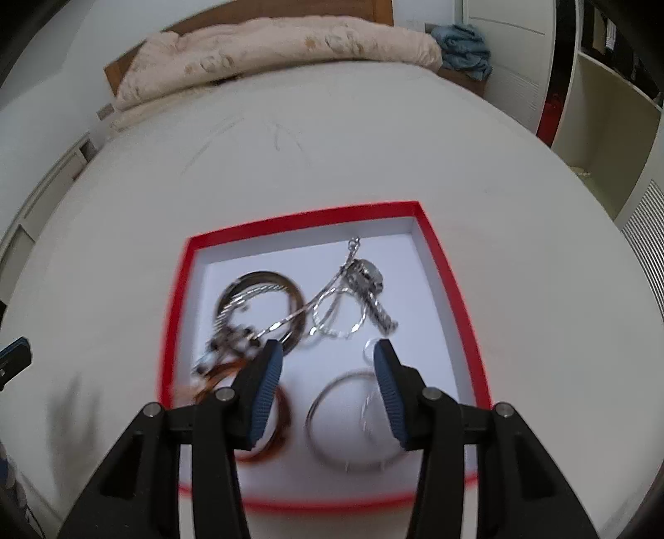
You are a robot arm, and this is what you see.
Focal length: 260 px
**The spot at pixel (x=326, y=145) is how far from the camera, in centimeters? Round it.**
34 centimeters

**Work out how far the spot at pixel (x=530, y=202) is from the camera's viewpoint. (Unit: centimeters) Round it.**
24 centimeters

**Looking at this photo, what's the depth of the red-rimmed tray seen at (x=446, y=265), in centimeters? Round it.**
16 centimeters

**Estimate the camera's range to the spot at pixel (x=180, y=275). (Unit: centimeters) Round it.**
19 centimeters

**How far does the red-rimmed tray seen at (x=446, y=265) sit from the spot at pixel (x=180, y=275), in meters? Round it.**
0.20 meters

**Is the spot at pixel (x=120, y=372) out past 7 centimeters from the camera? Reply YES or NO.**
YES

